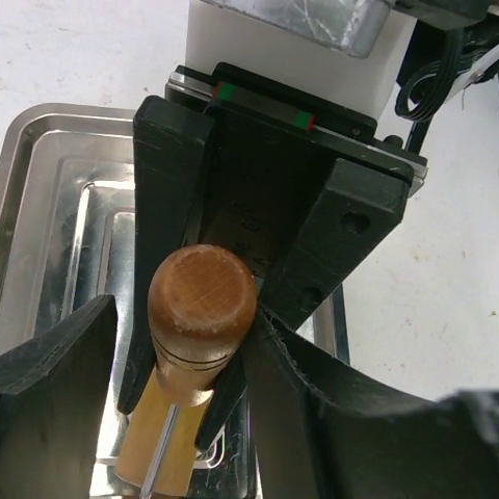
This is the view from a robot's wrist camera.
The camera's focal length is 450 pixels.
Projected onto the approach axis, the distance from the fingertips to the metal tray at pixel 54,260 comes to 120 millimetres.
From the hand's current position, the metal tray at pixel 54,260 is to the left.
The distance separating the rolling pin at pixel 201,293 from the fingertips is 40 millimetres.
